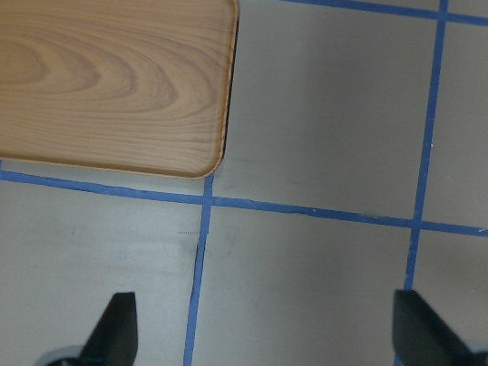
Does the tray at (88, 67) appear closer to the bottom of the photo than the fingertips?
No.
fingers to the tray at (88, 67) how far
0.390 m.
